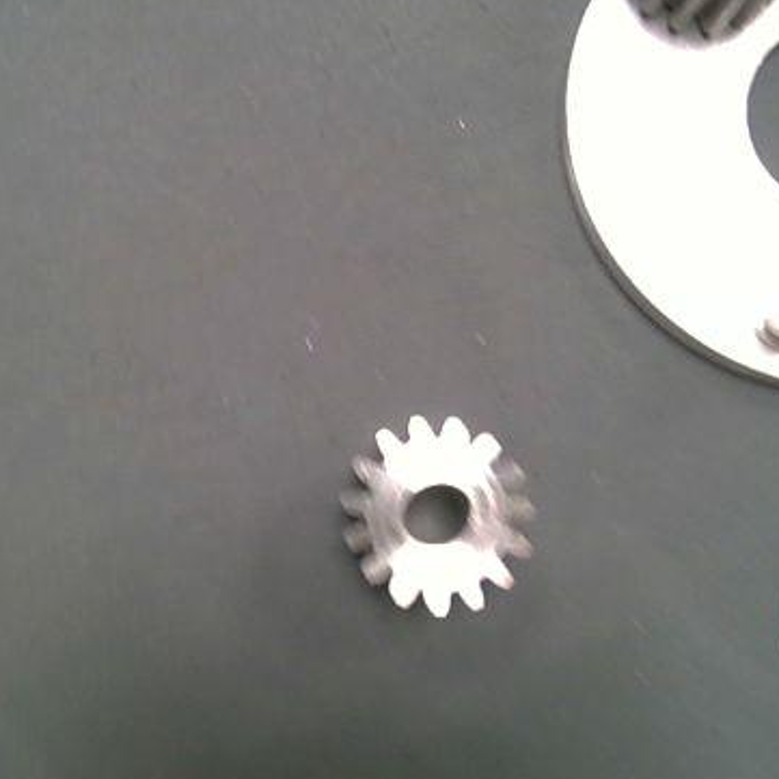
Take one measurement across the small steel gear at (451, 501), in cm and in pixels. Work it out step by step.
Real size ~ 4.1 cm
Opposite edges: (386, 583), (498, 443)
Size in the image = sqrt((498 - 386)**2 + (583 - 443)**2) = 179 px
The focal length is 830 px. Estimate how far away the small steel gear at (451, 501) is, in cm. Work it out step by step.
Distance from the camera = focal length * real size / size in the image = 830 * 4.1 / 179 = 19.0 cm
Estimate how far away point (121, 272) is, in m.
0.209
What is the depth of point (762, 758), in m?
0.193
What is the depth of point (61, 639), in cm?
20.3
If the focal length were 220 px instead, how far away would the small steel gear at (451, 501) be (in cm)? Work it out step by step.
Distance from the camera = focal length * real size / size in the image = 220 * 4.1 / 179 = 5.0 cm
